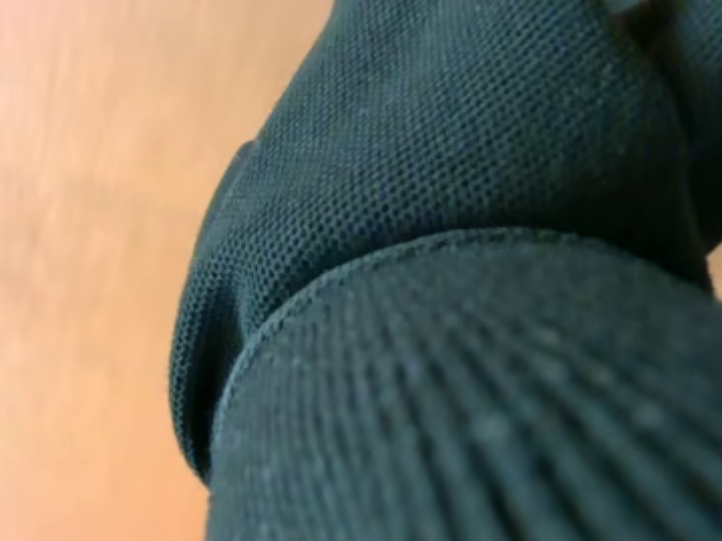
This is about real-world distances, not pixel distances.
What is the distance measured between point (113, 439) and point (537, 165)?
0.463 metres

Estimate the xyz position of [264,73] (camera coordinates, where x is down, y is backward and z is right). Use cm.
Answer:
(-7.6, -25.6, -3.7)

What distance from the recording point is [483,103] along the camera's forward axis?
0.282 feet

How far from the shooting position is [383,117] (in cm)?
9.1

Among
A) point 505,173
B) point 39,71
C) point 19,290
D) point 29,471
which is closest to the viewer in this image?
point 505,173

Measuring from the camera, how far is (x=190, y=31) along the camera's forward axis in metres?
0.242

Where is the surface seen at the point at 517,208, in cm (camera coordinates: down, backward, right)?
(-0.8, -8.2, 2.0)

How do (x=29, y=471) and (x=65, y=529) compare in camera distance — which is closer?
(x=29, y=471)

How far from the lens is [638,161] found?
86mm

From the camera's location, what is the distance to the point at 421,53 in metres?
0.096

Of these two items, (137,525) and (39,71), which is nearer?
(39,71)

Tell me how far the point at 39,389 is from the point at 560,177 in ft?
1.377

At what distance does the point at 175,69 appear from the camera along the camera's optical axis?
0.832 ft

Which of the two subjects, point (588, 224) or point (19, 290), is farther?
point (19, 290)

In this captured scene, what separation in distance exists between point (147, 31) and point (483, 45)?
186 mm

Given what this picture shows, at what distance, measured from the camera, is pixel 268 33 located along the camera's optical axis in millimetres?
244

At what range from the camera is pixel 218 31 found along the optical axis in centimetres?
24.2

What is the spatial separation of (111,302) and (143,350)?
48 mm

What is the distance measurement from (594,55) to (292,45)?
17.8cm

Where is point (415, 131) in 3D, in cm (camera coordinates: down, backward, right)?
(-1.8, -8.7, 0.7)

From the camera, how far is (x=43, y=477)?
0.515 meters

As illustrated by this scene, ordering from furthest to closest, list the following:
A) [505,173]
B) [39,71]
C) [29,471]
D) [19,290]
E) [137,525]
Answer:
[137,525], [29,471], [19,290], [39,71], [505,173]
